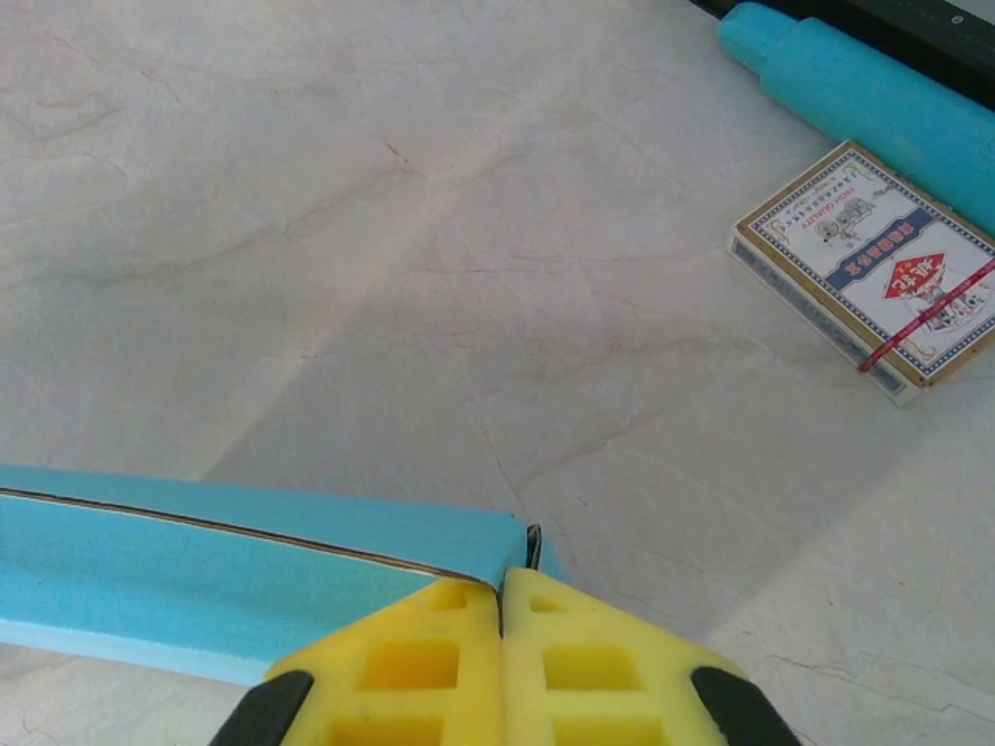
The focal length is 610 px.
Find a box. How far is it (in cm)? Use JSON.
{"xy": [855, 247], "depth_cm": 22.1}
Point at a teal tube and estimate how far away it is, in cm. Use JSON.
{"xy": [848, 89], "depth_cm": 23.4}
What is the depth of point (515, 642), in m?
0.069
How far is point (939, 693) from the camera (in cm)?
18.5
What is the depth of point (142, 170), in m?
0.344
